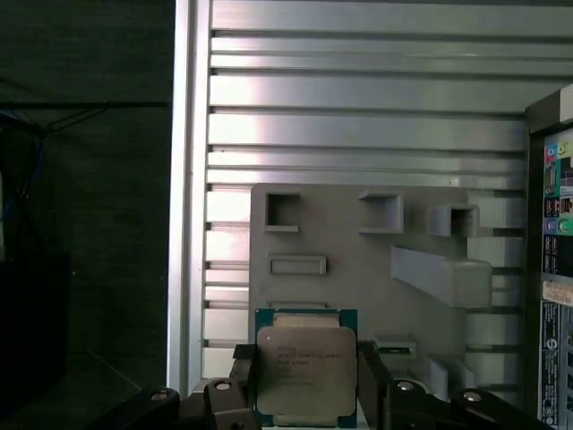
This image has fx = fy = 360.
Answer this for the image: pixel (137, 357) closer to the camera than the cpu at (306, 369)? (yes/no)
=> No.
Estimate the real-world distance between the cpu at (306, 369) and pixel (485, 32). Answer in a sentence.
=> It's about 388 mm.
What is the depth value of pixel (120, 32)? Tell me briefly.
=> Close to 1239 mm.
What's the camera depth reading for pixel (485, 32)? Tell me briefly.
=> Somewhere near 364 mm.
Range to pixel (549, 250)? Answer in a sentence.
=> It's 335 mm away.
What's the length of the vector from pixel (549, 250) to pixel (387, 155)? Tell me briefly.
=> 177 mm or so.
